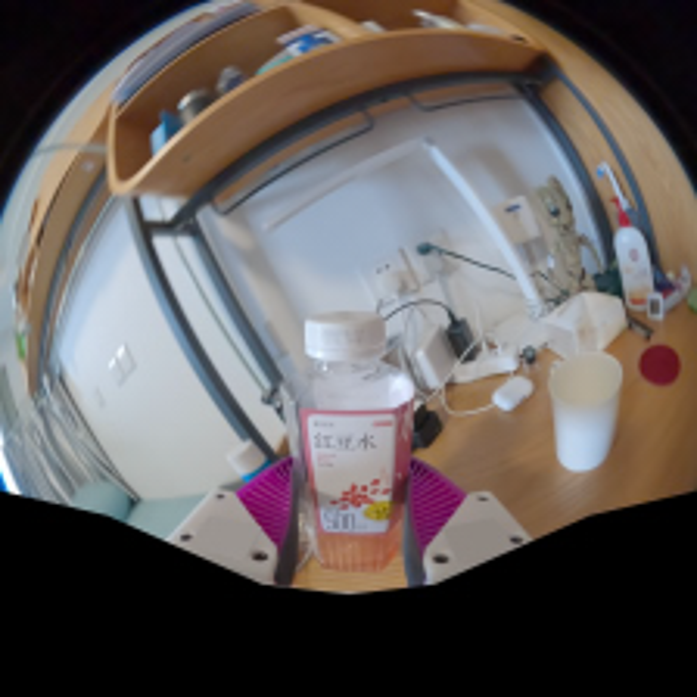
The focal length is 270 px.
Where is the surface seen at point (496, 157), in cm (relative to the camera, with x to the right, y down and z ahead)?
(29.9, -38.7, 38.4)

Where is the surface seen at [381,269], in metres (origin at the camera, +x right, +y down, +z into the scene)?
(0.058, -0.143, 0.480)

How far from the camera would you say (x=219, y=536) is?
0.066 meters

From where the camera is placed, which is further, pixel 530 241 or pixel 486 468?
pixel 530 241

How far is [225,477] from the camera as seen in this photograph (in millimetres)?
698

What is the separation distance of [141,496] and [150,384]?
794 mm

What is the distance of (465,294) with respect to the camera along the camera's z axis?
1.578 ft

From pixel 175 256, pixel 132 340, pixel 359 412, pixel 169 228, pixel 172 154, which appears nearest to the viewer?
pixel 359 412

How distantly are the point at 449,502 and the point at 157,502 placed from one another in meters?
1.276

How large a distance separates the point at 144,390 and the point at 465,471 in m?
0.850

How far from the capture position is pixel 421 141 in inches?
12.89

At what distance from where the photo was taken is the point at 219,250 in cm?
50.2

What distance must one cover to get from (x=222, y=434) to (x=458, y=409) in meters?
0.589

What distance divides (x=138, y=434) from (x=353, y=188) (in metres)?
1.015

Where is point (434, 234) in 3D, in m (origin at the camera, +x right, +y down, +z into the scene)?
(0.155, -0.207, 0.454)

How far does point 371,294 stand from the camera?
0.495 meters

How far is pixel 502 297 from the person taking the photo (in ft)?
1.563

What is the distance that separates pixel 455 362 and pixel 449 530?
379 millimetres

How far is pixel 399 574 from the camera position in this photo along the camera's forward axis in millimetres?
176

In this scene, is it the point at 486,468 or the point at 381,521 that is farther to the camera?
the point at 486,468

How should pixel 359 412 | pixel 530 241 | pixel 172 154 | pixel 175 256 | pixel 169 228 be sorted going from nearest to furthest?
1. pixel 359 412
2. pixel 172 154
3. pixel 169 228
4. pixel 530 241
5. pixel 175 256

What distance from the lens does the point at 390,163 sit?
16.54 inches

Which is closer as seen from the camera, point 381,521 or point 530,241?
point 381,521
